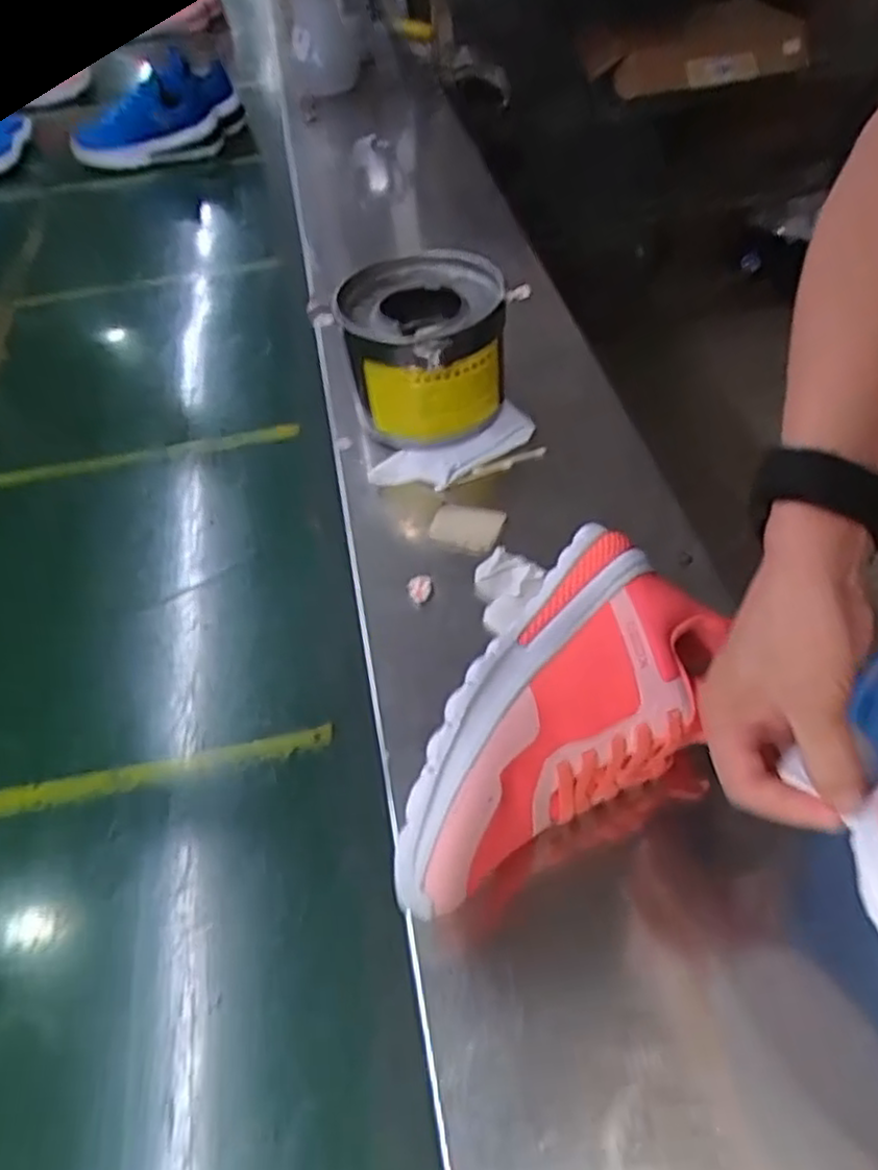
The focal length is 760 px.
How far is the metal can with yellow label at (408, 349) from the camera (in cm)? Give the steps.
Edge pixels: (419, 254), (419, 446)
Real size ≈ 17.1 cm
Apparent size = 446 − 254 = 192 px
Depth = focal length × real size ÷ apparent size = 760 × 17.1 ÷ 192 = 67.7 cm
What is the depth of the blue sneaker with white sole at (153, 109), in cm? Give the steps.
Edge pixels: (85, 167), (217, 59)
Real size ≈ 27.6 cm
Apparent size = √((217 − 85)² + (167 − 59)²) = 171 px
Depth = focal length × real size ÷ apparent size = 760 × 27.6 ÷ 171 = 122.7 cm
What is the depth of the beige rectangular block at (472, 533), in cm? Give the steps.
Edge pixels: (428, 529), (503, 529)
Real size ≈ 6.0 cm
Apparent size = 503 − 428 = 75 px
Depth = focal length × real size ÷ apparent size = 760 × 6.0 ÷ 75 = 60.8 cm
